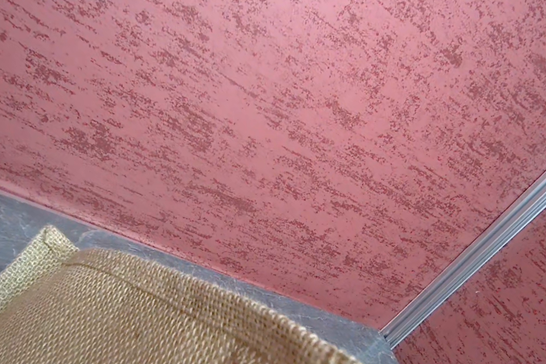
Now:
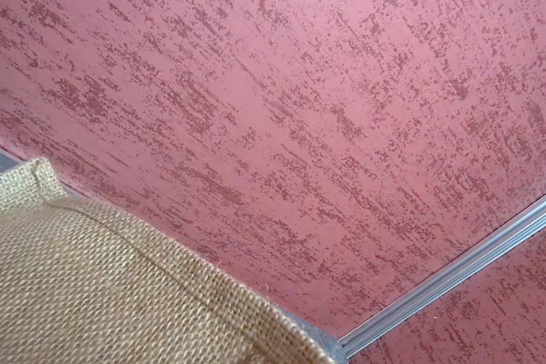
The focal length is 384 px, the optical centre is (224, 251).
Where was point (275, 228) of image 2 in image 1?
[292, 229]
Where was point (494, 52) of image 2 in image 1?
[480, 14]
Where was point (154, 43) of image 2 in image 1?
[147, 78]
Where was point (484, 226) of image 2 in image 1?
[512, 189]
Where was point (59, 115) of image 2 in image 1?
[73, 160]
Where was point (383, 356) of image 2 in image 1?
[428, 341]
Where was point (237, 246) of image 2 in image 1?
[258, 252]
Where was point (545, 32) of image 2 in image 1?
out of view
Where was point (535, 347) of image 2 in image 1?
out of view
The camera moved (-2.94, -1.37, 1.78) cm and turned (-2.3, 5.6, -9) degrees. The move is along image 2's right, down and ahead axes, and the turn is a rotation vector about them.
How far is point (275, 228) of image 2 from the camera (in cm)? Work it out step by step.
In image 1: (292, 229)
Lens distortion: small
With the camera's turn undone = (292, 229) rotated by (2.3, -5.6, 9) degrees = (258, 222)
Parallax in x = 258 - 275 = -17 px
Pixels from centre = 258 - 224 = 34 px
Depth = (focal length * move right - pixels from centre * move ahead) / parallax = (384 * (-2.94) - 34 * 1.78) / (-17) = (-1128.96 - 60.52) / (-17) = -1189.48 / (-17) = 70.0 cm
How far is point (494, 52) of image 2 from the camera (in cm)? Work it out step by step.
In image 1: (480, 14)
Lens distortion: small, but non-square pixels can throw off triangulation
Depth by eye ~ 53.5 cm
